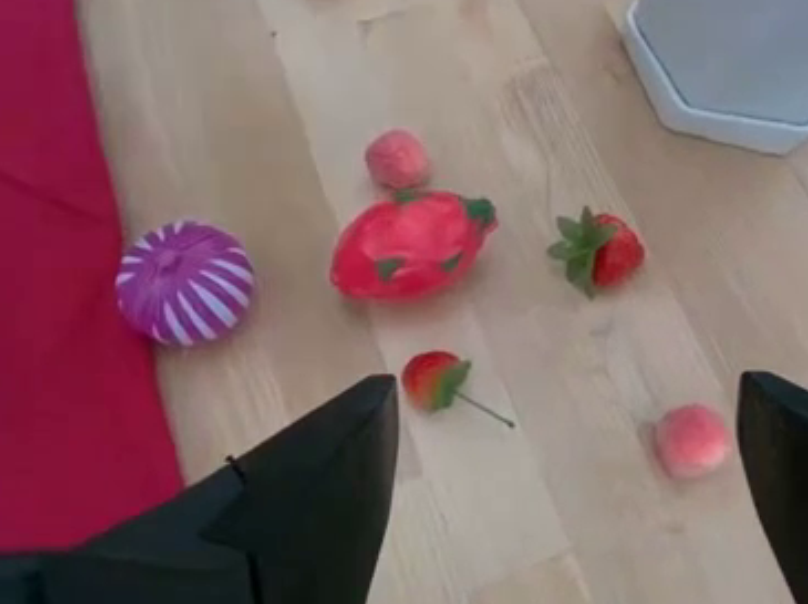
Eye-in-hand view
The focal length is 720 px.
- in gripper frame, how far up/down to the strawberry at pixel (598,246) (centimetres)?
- Down 4.5 centimetres.
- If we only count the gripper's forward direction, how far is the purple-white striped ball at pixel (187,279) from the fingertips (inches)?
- 7.1 inches.
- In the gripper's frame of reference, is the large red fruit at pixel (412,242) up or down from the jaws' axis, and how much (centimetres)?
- Down 3.6 centimetres.
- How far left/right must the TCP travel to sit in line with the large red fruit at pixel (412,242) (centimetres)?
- Left 4.7 centimetres.
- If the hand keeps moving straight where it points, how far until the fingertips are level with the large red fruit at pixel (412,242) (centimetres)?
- 19.6 centimetres.
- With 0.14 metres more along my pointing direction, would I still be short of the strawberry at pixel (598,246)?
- Yes.
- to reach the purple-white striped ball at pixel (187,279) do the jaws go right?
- No.
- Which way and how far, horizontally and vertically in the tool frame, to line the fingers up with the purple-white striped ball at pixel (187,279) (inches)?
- Left 5.4 inches; down 1.8 inches.
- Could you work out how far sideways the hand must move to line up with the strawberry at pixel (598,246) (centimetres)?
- Right 3.5 centimetres.
